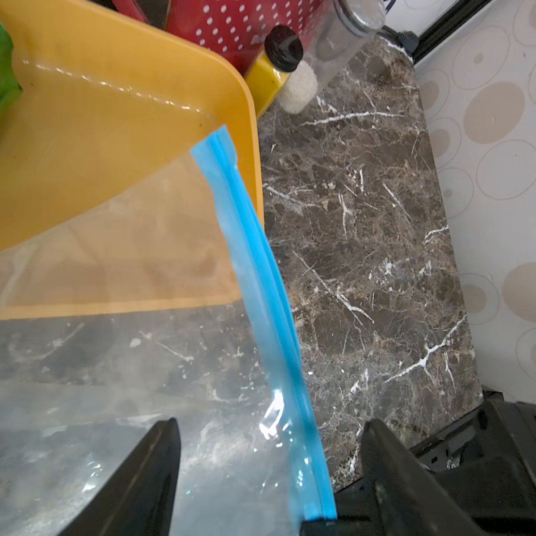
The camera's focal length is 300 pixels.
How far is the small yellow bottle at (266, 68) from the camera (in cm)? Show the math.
Physical size: about 3.9 cm
Edges: (255, 60), (285, 81)
Size in the image = sqrt((285 - 255)^2 + (81 - 60)^2) = 37 px
Depth = focal length * physical size / size in the image = 300 * 3.9 / 37 = 31.6 cm
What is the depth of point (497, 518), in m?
0.098
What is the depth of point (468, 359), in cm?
57.3
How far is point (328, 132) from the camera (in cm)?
48.7
